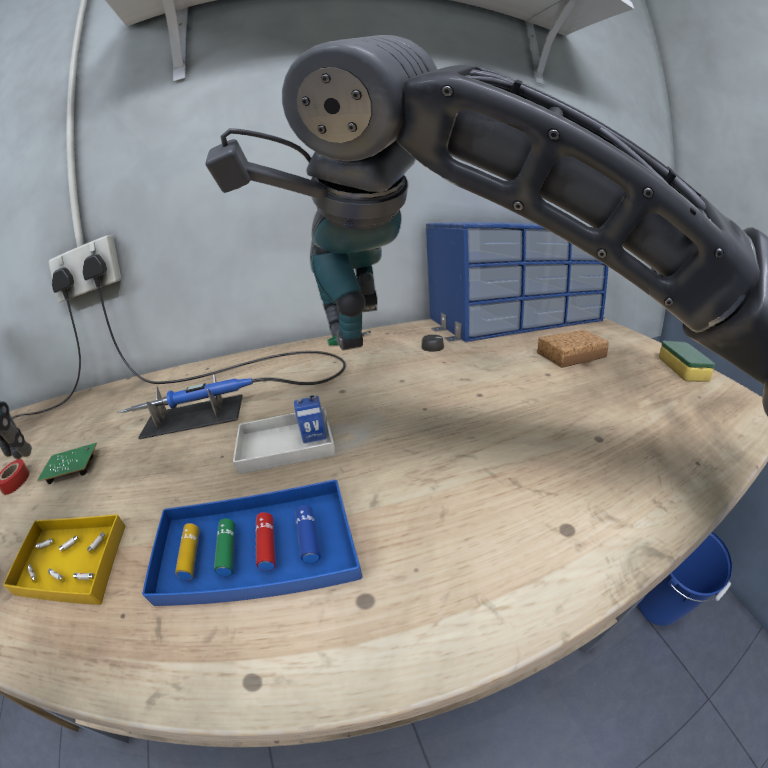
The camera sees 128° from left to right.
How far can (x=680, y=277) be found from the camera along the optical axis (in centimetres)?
12.5

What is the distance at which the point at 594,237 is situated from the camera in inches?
5.44

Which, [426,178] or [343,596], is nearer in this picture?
[343,596]

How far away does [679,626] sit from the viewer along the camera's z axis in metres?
0.62

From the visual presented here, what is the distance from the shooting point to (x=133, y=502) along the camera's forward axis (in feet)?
0.89

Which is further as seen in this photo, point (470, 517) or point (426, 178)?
point (426, 178)

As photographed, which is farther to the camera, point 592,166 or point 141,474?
point 141,474

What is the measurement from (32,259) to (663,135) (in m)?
1.74

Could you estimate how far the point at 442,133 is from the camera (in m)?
0.13

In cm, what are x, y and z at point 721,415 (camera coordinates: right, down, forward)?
(45.2, 4.2, 30.2)

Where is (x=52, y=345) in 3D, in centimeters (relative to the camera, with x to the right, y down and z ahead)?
(-71.5, -8.3, 49.4)

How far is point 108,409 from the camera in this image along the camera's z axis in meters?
0.46

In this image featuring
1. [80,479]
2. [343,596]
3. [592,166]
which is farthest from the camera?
[80,479]

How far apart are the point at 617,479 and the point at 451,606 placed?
0.633 feet

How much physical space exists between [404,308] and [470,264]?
203 mm

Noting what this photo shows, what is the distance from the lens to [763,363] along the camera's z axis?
11.7 centimetres

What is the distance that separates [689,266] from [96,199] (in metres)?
0.81

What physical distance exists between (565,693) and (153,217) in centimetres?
149.2

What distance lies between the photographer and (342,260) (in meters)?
0.25

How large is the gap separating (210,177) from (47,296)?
1.416ft

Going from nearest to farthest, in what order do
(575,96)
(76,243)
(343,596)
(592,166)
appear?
(592,166) < (343,596) < (76,243) < (575,96)

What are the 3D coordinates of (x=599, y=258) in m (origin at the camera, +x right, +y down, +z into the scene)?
(0.113, -0.066, 0.147)

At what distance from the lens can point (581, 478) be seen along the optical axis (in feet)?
0.87
